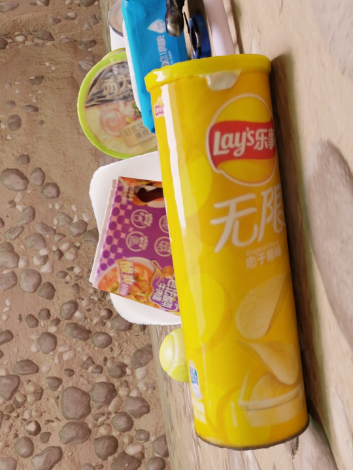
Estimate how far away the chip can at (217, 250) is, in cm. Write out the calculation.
Opposite edges: (207, 58), (247, 449)
Actual size across the line of sight ≈ 23.0 cm
Apparent size = √((247 − 207)² + (449 − 58)²) = 393 px
Focal length ≈ 600 px
Distance = focal length × actual size ÷ apparent size = 600 × 23.0 ÷ 393 = 35.1 cm
